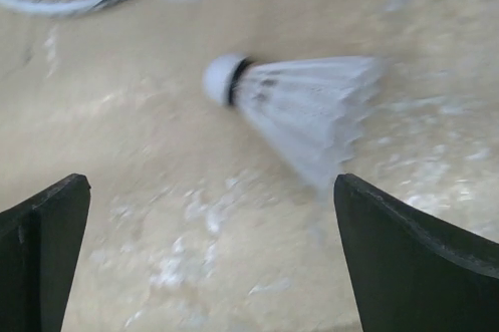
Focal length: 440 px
Operator: From the wrist camera's view, on which side of the gripper, right or left, could another object sit while sharing the white shuttlecock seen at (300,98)'s side?
(A) right
(B) left
Robot: (A)
Operator: Would at least one of these be false in the camera view: 'the white shuttlecock is right of the gripper', 'the gripper is left of the white shuttlecock'?
(A) yes
(B) no
Robot: (B)
